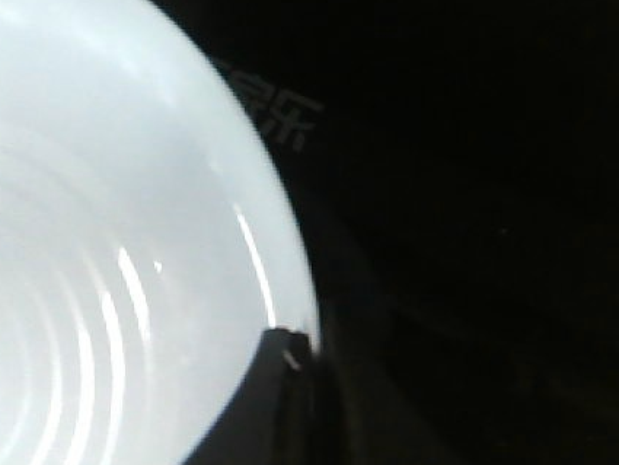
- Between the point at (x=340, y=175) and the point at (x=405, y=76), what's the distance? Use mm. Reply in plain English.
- Straight-line distance, the point at (x=340, y=175) to the point at (x=405, y=76): 32 millimetres.
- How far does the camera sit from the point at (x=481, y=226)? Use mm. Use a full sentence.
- The camera is separated from the point at (x=481, y=226) by 182 millimetres.
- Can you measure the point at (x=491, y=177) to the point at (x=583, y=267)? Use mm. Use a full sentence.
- A string stretched from the point at (x=491, y=177) to the point at (x=583, y=267) would measure 31 millimetres.
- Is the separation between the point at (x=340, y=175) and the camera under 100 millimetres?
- No.
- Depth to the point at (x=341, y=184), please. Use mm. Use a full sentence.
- The depth of the point at (x=341, y=184) is 191 millimetres.
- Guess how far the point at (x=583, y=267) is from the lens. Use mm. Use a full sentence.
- The camera sees the point at (x=583, y=267) at a depth of 176 millimetres.
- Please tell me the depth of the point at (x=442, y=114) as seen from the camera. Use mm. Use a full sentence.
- From the viewpoint of this photo, the point at (x=442, y=114) is 189 millimetres away.
